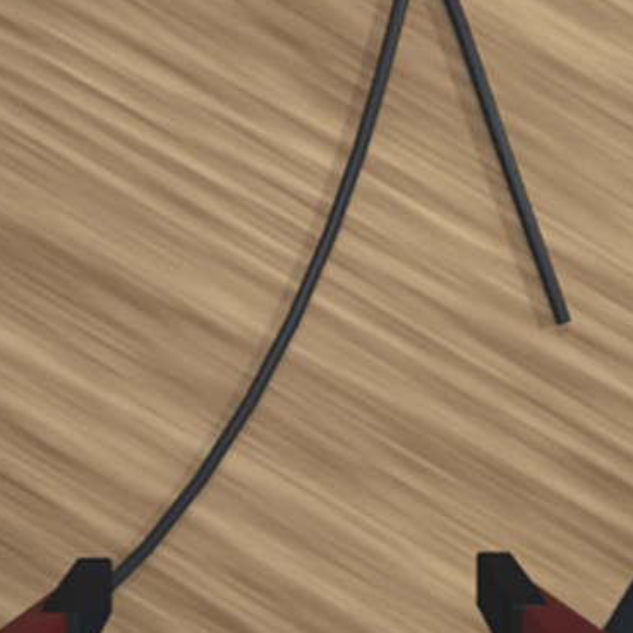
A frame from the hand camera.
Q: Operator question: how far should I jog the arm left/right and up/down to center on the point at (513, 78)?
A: right 2.7 in, then up 4.3 in
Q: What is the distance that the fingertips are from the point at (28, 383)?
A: 5.7 in
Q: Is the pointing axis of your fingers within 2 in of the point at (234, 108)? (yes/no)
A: no
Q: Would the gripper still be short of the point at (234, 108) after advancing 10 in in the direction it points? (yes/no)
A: no
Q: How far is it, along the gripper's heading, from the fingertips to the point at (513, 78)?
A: 4.4 in
